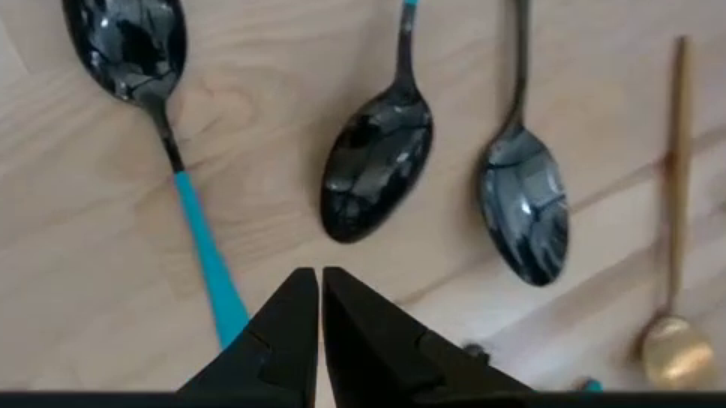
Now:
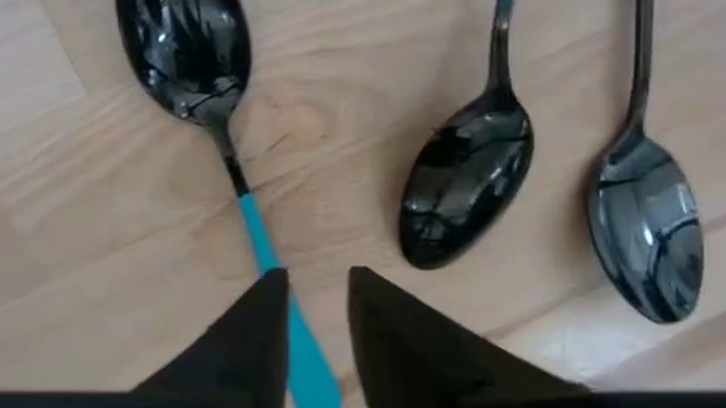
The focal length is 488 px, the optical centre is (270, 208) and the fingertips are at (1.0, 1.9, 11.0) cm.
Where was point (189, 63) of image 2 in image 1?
[131, 47]
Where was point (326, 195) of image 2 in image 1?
[254, 174]
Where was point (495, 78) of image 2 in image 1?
[402, 74]
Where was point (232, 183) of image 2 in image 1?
[170, 162]
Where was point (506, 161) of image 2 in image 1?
[411, 146]
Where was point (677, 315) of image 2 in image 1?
[550, 279]
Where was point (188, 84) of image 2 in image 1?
[131, 66]
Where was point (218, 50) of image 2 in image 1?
[156, 36]
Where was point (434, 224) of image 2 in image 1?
[351, 203]
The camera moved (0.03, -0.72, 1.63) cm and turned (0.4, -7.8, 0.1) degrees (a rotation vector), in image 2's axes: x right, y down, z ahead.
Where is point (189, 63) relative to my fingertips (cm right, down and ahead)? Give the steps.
Same point in image 1: (131, 47)
Lens distortion: small, but the point shifts too little to triangulate reliably
Estimated depth ≈ 13.2 cm
Right of the camera = (x − centre x) × depth / focal length = (189 − 270) × 13.2 / 488 = -2.2 cm
Down from the camera = (y − centre y) × depth / focal length = (63 − 208) × 13.2 / 488 = -3.9 cm
Offset = (right, down, depth) − fingertips = (-2.2, -3.9, 13.2) − (1.0, 1.9, 11.0) = (-3.2, -5.8, 2.2) cm
Between the fingers? no
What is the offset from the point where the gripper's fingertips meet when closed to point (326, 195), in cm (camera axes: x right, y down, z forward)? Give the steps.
Same point in image 1: (254, 174)
Lens distortion: small
Without the rotation = (254, 174) rotated by (-0.4, 7.8, -0.1) degrees = (321, 177)
Shift in y = 177 − 195 = -18 px
Pixels from centre = 177 − 208 = -31 px
Depth = (focal length × move down − pixels from centre × move ahead) / shift = (488 × (-0.72) − (-31) × 1.63) / (-18) = (-351.36 − (-50.53)) / (-18) = -300.83 / (-18) = 16.7 cm
Right of the camera = (x − centre x) × depth / focal length = (326 − 270) × 16.7 / 488 = 1.9 cm
Down from the camera = (y − centre y) × depth / focal length = (195 − 208) × 16.7 / 488 = -0.4 cm
Offset = (right, down, depth) − fingertips = (1.9, -0.4, 16.7) − (1.0, 1.9, 11.0) = (0.9, -2.3, 5.7) cm
Between the fingers? no
